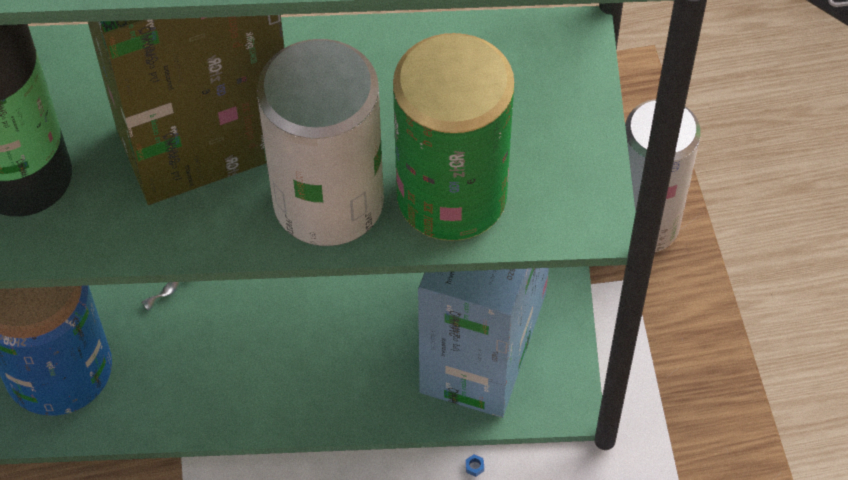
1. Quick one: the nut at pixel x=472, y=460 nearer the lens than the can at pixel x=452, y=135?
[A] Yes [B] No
[B]
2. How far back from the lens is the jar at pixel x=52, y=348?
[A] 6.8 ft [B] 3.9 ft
[B]
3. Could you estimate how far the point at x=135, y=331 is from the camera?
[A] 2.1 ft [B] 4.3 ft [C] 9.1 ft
[B]
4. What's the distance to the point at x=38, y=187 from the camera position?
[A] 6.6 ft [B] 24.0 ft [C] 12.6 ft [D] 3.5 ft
[D]
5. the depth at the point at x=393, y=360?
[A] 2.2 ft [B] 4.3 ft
[B]
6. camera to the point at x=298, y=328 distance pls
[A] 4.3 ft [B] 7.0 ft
[A]
